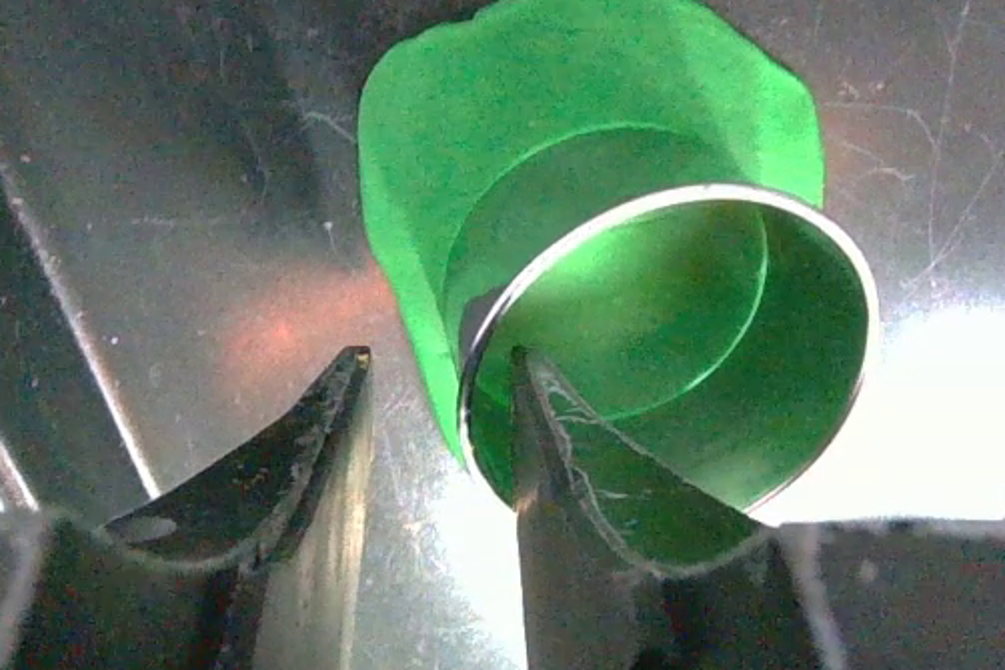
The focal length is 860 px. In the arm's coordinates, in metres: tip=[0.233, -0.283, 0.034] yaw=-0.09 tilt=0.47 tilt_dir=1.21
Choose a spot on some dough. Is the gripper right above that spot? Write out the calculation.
Dough: at (561, 81)
Spot straight below the gripper: (428, 313)
Offset right in the image ≈ 0.024 m
Offset up in the image ≈ 0.043 m
Image right, in the arm's axes = (cos(yaw), sin(yaw)) = (cos(-0.09), sin(-0.09)) = (0.996, -0.090)
Image up, in the arm's axes = (-sin(yaw), cos(yaw)) = (0.090, 0.996)
Move = offset right × image right + offset up × image up = 0.024 × (0.996, -0.090) + 0.043 × (0.090, 0.996) = (0.028, 0.041) m
New position = tip + move = (0.233, -0.283) + (0.028, 0.041) = (0.261, -0.242) m
Length of the move = √(0.028² + 0.041²) = 0.050 m
Lined up (within 0.02 m)? 0.050 ≥ 0.02, so no
